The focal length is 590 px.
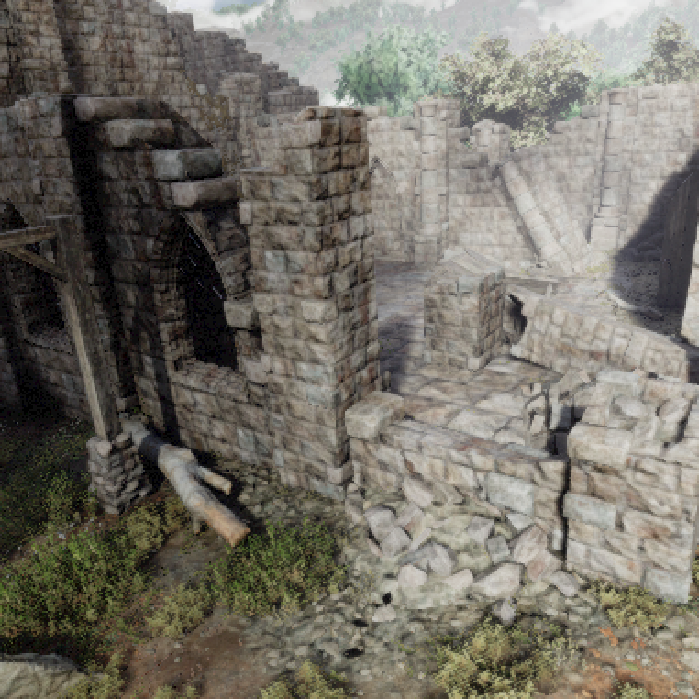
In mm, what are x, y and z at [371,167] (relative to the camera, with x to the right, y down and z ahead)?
(913, -7398, 23700)

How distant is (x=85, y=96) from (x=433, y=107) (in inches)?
539

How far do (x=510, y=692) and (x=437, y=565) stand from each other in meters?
1.82

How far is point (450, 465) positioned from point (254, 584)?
118 inches

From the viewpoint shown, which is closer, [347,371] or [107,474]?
[347,371]

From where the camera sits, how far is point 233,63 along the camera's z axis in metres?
32.0

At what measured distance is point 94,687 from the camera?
6.47 meters

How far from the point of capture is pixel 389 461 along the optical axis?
8.78 meters

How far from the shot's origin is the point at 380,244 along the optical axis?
24.9 m

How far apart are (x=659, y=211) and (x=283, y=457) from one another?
1977cm

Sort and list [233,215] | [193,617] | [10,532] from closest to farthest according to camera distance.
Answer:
[193,617] → [10,532] → [233,215]

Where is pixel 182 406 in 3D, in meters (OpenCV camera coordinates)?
(-3.21, 1.09, 11.43)

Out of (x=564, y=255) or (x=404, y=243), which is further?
(x=404, y=243)

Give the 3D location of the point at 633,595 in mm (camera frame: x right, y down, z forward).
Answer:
(3283, 2827, 6750)

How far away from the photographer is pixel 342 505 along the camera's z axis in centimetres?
909

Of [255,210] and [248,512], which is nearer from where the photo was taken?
[255,210]

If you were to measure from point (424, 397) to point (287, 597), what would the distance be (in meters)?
5.71

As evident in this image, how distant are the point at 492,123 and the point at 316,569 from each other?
23.3 meters

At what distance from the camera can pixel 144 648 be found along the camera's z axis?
6960 mm

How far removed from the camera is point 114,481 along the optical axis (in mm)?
9686

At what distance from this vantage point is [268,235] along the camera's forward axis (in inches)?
326

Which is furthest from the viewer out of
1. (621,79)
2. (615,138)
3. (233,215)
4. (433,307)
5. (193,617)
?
(621,79)

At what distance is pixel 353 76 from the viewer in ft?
116
